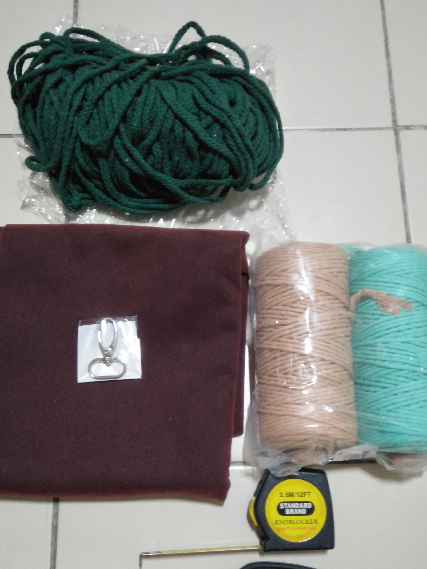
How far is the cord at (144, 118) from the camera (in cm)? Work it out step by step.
Endpoints: (19, 118), (281, 118)
Real span: about 22.8 cm
Apparent span = 281 - 19 = 262 px
Focal length: about 420 px
Distance = focal length * real span / apparent span = 420 * 22.8 / 262 = 36.5 cm
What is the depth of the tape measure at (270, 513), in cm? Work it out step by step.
Endpoints: (139, 554), (334, 536)
Real span: about 14.7 cm
Apparent span = sqrt((334 - 139)^2 + (554 - 536)^2) = 196 px
Distance = focal length * real span / apparent span = 420 * 14.7 / 196 = 31.5 cm
